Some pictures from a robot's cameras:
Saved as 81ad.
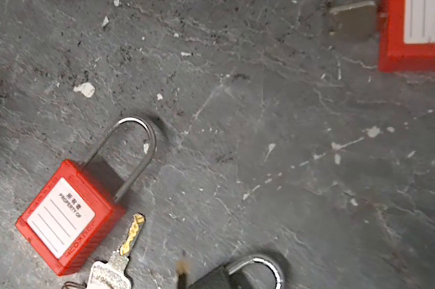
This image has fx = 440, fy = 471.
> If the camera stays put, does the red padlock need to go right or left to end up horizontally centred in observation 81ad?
right
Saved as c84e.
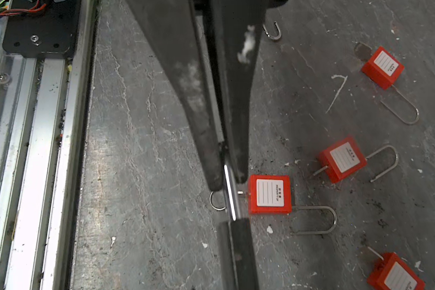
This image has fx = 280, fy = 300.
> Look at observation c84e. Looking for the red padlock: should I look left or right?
right
